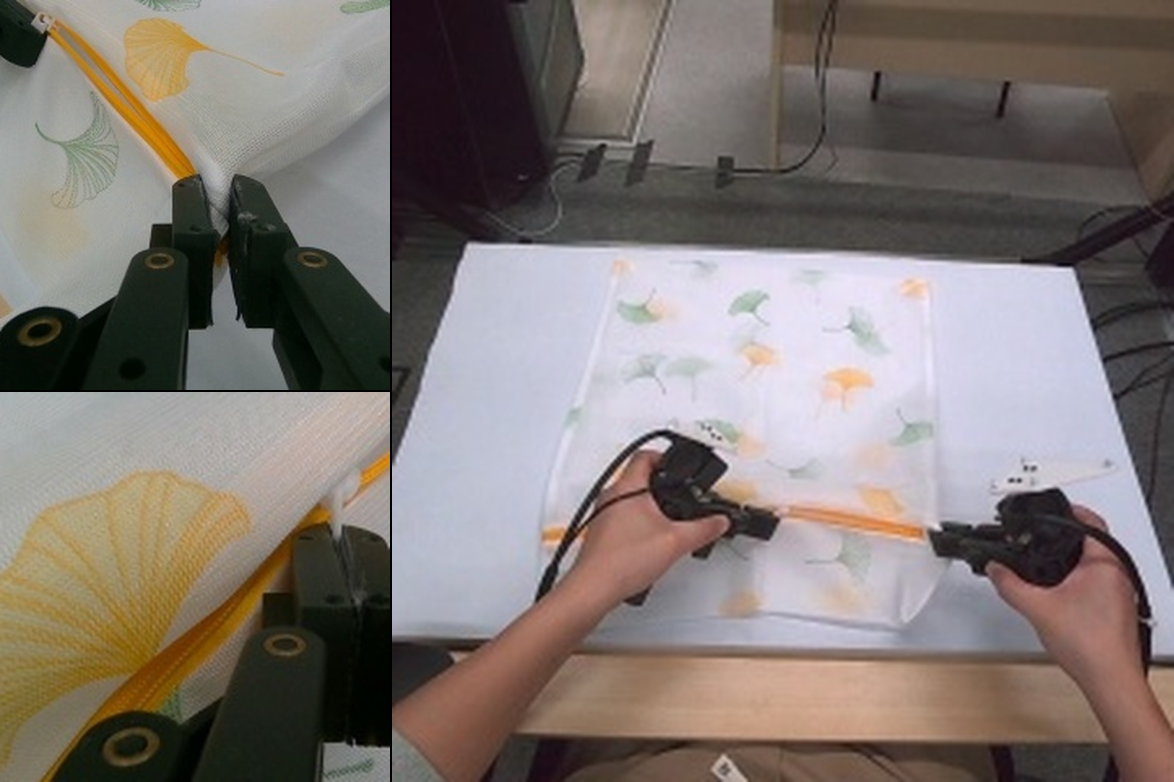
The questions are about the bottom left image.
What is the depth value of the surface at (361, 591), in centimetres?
The surface at (361, 591) lies at roughly 8.2 centimetres from the camera.
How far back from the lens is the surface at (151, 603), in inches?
The surface at (151, 603) sits 3.6 inches from the camera.
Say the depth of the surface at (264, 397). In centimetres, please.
Along the camera's viewing axis, the surface at (264, 397) is 9.5 centimetres out.
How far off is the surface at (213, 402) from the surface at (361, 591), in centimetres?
The vector from the surface at (361, 591) to the surface at (213, 402) has a length of 4.6 centimetres.
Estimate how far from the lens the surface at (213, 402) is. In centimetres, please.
Looking through the camera, the surface at (213, 402) is about 9.6 centimetres away.
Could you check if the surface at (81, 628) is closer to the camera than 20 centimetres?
yep
